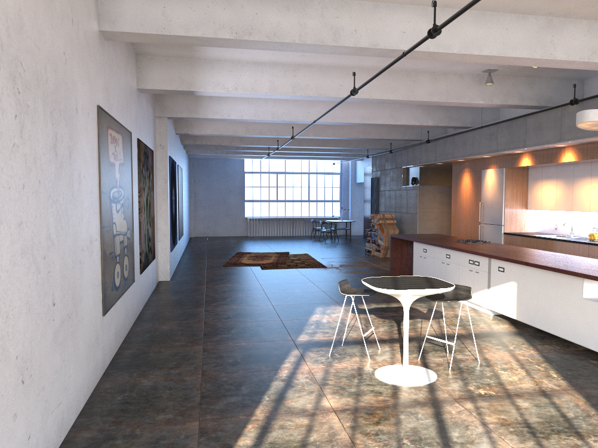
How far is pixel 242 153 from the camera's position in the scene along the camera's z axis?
2095 centimetres

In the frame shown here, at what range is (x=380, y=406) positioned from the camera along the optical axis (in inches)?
176

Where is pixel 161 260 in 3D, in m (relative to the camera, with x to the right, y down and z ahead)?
(-2.93, 0.79, 11.42)

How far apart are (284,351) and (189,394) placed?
1.57m

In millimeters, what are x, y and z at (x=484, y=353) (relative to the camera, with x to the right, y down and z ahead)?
(2140, 1493, 5975)

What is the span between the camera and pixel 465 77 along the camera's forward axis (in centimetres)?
921

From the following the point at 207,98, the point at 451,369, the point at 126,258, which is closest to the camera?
the point at 451,369

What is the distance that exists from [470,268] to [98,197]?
578 centimetres

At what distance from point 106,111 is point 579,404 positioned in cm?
547

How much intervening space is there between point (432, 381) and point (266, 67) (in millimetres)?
5711

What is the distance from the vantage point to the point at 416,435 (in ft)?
12.9

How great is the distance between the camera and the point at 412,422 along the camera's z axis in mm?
4144

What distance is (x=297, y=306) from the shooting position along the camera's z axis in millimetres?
8652

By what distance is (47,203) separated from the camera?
3662mm

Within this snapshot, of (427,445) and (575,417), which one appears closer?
(427,445)

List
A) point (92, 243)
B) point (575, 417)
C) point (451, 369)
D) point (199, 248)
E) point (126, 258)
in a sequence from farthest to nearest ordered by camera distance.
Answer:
point (199, 248) > point (126, 258) > point (451, 369) > point (92, 243) > point (575, 417)

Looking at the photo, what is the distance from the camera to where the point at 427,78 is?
358 inches

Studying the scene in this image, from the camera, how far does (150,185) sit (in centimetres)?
1004

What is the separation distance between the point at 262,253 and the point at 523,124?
9149 mm

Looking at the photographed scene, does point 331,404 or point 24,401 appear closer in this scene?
point 24,401

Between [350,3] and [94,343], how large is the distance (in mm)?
4426

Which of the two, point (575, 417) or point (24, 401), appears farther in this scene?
point (575, 417)

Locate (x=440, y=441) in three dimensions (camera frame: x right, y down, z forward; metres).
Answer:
(1.04, 1.60, 3.81)
